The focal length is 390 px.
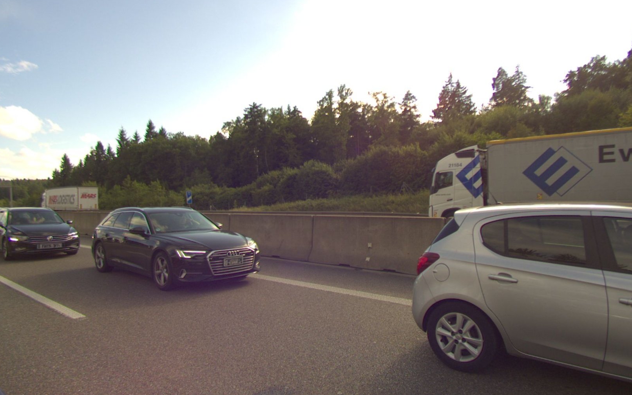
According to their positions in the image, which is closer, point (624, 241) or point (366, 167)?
point (624, 241)

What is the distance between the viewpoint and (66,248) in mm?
11140

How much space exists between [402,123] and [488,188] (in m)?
50.3

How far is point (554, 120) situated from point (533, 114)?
2.95 meters

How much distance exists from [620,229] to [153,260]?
655 cm

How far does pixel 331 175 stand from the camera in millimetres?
47229

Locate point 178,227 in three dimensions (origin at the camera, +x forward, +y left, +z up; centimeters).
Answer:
(871, 310, -65)

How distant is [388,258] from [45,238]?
9466 millimetres

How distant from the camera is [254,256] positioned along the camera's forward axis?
7.15 meters

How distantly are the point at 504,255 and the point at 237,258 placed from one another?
15.6ft

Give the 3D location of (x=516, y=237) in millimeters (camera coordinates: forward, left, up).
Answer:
(3315, -1670, -328)

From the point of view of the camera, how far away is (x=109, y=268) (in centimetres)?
855

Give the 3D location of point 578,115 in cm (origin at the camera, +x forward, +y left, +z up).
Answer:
(5009, -3278, 997)

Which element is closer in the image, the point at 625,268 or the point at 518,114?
the point at 625,268

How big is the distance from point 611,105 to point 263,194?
4331 centimetres

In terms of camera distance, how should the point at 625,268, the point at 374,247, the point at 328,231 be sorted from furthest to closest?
the point at 328,231 → the point at 374,247 → the point at 625,268

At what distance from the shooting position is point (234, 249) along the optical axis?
6.93 meters

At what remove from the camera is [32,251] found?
417 inches

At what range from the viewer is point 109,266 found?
848 cm

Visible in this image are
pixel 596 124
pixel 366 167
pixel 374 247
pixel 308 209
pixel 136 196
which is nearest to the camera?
pixel 374 247

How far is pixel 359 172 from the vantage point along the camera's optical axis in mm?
43369

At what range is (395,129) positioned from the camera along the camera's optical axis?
71903 millimetres

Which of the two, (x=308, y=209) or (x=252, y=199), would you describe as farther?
(x=252, y=199)
